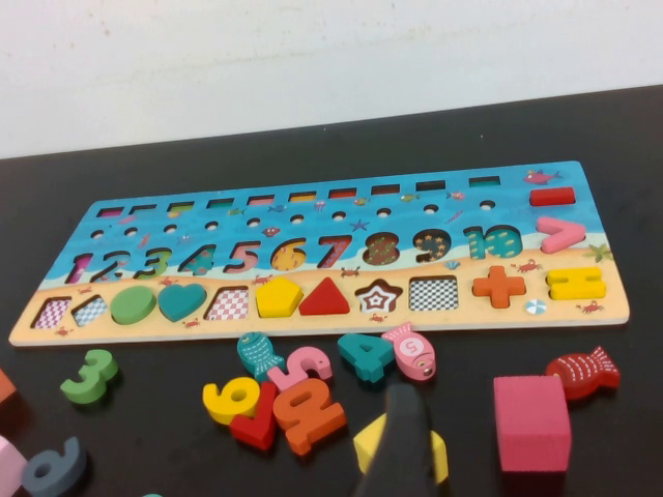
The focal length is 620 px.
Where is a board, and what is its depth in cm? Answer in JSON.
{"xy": [611, 301], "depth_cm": 36.0}
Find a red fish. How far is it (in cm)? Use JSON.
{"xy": [582, 373], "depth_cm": 31.8}
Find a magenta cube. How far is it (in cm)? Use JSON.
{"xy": [531, 422], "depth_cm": 28.1}
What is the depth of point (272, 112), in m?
0.58
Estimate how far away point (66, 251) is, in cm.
47.9
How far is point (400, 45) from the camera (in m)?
0.53
